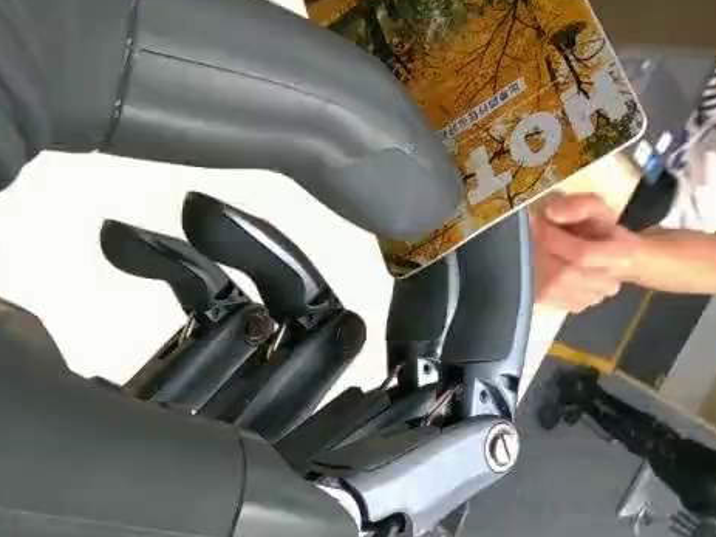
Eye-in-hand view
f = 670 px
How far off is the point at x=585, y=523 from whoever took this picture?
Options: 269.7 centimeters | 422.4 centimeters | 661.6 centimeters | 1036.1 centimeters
269.7 centimeters
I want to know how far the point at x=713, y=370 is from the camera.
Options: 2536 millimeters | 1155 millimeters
2536 millimeters
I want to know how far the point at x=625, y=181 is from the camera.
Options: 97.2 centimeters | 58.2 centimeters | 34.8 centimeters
58.2 centimeters
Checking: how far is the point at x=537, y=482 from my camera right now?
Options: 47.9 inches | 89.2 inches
89.2 inches
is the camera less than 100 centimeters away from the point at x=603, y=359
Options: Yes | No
No
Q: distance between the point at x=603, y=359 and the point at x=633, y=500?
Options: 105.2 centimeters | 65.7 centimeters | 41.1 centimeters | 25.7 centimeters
105.2 centimeters
